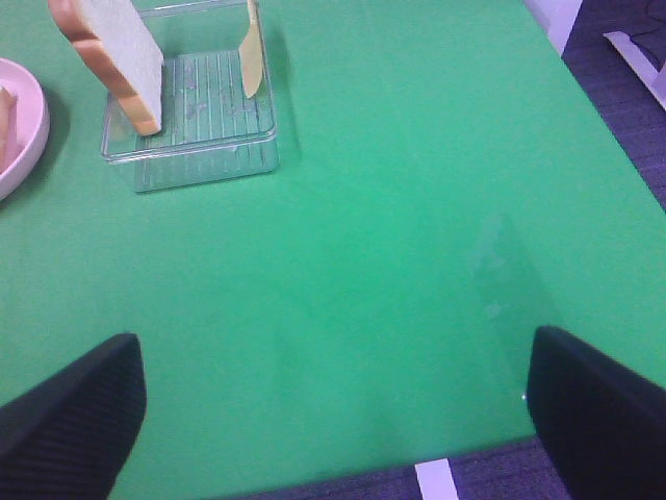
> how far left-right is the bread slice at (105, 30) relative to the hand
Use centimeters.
left 16 centimeters
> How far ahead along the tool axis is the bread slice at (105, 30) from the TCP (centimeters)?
32 centimeters
